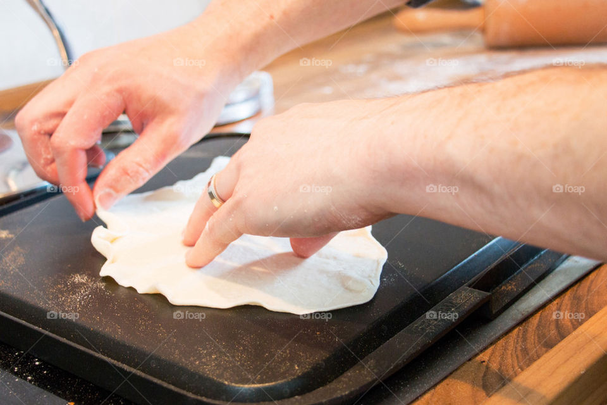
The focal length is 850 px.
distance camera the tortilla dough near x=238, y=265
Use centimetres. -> 55cm
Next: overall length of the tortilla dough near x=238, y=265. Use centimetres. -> 19cm
